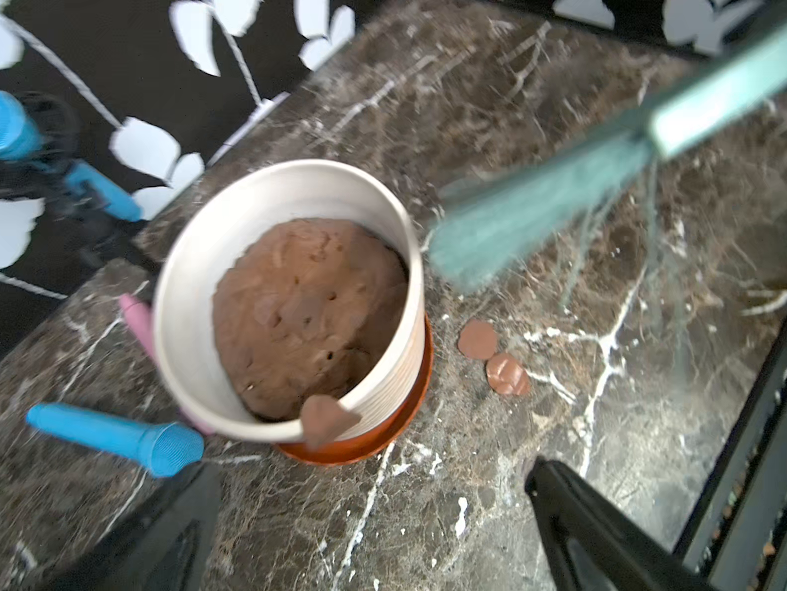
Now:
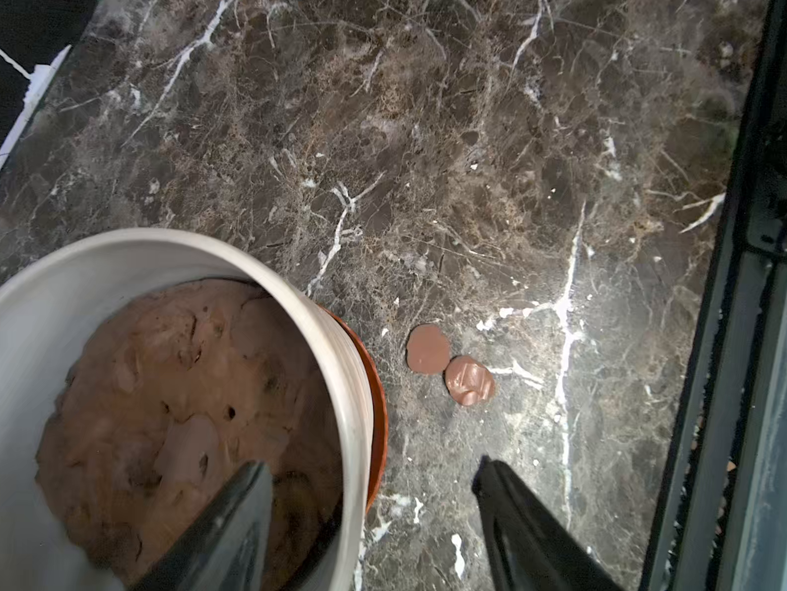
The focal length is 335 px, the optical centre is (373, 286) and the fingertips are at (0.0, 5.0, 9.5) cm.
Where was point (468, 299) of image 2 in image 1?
[522, 312]
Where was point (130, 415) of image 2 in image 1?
[274, 279]
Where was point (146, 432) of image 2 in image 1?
[280, 291]
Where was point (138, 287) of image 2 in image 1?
[304, 209]
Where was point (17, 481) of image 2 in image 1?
[203, 294]
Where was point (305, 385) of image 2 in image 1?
[385, 292]
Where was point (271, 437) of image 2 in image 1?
[354, 317]
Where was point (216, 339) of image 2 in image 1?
[336, 253]
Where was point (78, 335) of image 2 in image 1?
[259, 227]
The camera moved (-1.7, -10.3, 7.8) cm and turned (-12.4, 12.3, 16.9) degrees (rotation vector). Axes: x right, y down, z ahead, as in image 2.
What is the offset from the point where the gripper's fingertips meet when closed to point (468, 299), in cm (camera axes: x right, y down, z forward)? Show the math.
In image 1: (522, 312)
Lens distortion: small
With the camera's turn undone = (522, 312) rotated by (12.4, -12.3, -16.9) degrees = (436, 208)
Disparity in y = 208 - 299 = -91 px
Pixels from centre = 208 - 286 = -78 px
Depth = (focal length × move down - pixels from centre × move ahead) / disparity = (335 × (-10.3) - (-78) × 7.8) / (-91) = (-3450.5 - (-608.4)) / (-91) = -2842.1 / (-91) = 31.2 cm
Right of the camera = (x - centre x) × depth / focal length = (468 - 373) × 31.2 / 335 = 8.8 cm
Down from the camera = (y - centre y) × depth / focal length = (299 - 286) × 31.2 / 335 = 1.2 cm
From the fingertips = (right, down, depth) - fingertips = (8.8, 1.2, 31.2) - (0.0, 5.0, 9.5) = (8.8, -3.8, 21.7) cm
Between the fingers? no
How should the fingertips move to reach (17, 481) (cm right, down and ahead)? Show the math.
In image 1: (203, 294)
Lens distortion: small
With the camera's turn undone = (203, 294) rotated by (12.4, -12.3, -16.9) degrees = (101, 286)
Disparity in y = 286 - 481 = -195 px
Pixels from centre = 286 - 286 = 0 px
Depth = (focal length × move down - pixels from centre × move ahead) / disparity = (335 × (-10.3) - 0 × 7.8) / (-195) = (-3450.5 - 0) / (-195) = -3450.5 / (-195) = 17.7 cm
Right of the camera ≈ -18.9 cm
Down from the camera ≈ 9.7 cm
From the fingertips = (right, down, depth) - fingertips = (-18.9, 9.7, 17.7) - (0.0, 5.0, 9.5) = (-18.9, 4.7, 8.2) cm
Between the fingers? no
